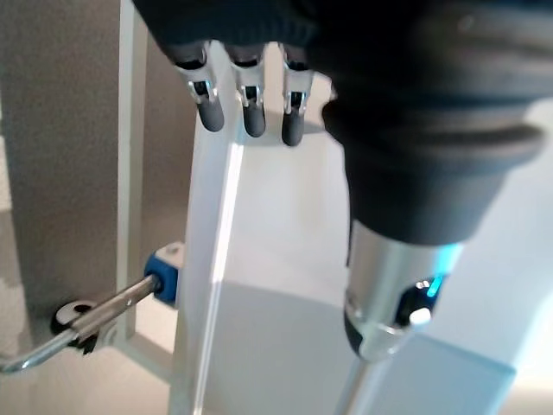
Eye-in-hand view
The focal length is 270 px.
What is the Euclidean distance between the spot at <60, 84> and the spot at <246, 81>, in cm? Looks like 44.7 centimeters.
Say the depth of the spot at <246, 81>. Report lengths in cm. I'd estimate 15.4 centimeters.
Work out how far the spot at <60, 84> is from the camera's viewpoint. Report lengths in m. 0.425 meters, roughly.
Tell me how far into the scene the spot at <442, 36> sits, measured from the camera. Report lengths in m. Around 0.043 meters.
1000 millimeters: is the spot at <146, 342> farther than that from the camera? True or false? false
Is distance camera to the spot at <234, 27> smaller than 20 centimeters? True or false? true
